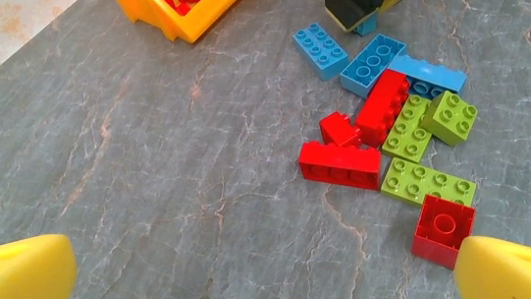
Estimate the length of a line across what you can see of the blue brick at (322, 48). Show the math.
Actual size ≈ 3.4 cm
Endpoints: (308, 60), (333, 40)
Size in pixels = √((333 - 308)² + (60 - 40)²) = 32 px
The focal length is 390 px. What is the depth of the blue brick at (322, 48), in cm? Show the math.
Depth = focal length × actual size / size in pixels = 390 × 3.4 / 32 = 41.4 cm
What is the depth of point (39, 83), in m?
0.527
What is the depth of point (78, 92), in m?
0.493
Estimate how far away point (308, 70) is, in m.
0.414
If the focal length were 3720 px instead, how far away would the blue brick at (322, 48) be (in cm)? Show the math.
Depth = focal length × actual size / size in pixels = 3720 × 3.4 / 32 = 395.2 cm
